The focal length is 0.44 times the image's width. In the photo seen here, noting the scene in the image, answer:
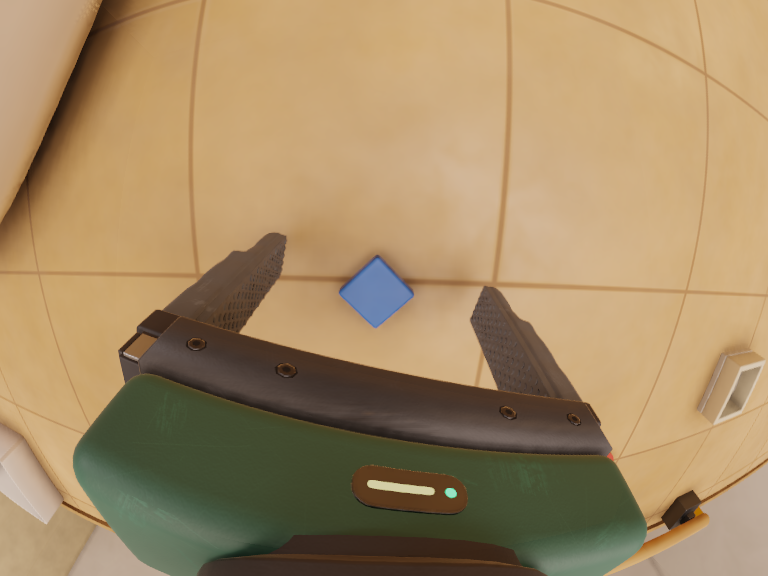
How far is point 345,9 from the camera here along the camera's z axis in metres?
0.16

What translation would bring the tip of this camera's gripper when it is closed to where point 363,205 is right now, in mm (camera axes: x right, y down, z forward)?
(-11, -44, 13)

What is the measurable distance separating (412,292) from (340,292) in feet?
0.14

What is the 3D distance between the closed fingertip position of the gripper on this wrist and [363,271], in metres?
0.02

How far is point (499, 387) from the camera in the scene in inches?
5.43

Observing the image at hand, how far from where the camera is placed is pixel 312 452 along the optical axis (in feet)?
0.16

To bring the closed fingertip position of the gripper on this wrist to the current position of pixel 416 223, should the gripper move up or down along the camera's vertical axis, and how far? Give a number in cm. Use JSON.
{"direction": "up", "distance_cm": 3.4}

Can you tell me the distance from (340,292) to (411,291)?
43 mm

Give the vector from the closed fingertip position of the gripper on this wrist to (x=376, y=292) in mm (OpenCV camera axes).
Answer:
(-4, 7, 20)

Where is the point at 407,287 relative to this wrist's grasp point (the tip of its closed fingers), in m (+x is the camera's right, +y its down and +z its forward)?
(0.015, 0.004, 0.020)

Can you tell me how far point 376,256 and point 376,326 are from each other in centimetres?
4.4

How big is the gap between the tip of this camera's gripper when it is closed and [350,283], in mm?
27

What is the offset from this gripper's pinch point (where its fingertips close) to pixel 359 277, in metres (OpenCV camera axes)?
(-0.014, -0.002, 0.017)

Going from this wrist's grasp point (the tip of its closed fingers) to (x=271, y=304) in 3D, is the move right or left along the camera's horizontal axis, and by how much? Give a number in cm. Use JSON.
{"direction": "left", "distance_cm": 7.4}

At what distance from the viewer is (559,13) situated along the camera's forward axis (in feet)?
0.51

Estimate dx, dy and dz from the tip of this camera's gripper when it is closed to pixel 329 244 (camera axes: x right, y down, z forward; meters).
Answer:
(-0.033, -0.022, 0.020)

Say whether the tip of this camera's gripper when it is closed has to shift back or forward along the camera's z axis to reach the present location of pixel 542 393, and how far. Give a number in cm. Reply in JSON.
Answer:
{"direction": "back", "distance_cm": 8.1}

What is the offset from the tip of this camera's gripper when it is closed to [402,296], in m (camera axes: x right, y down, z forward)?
(0.012, 0.010, 0.021)

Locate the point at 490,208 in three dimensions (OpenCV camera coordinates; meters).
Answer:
(0.066, -0.049, 0.200)

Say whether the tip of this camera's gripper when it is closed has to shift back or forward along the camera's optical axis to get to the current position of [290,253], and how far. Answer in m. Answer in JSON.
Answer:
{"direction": "forward", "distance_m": 0.021}
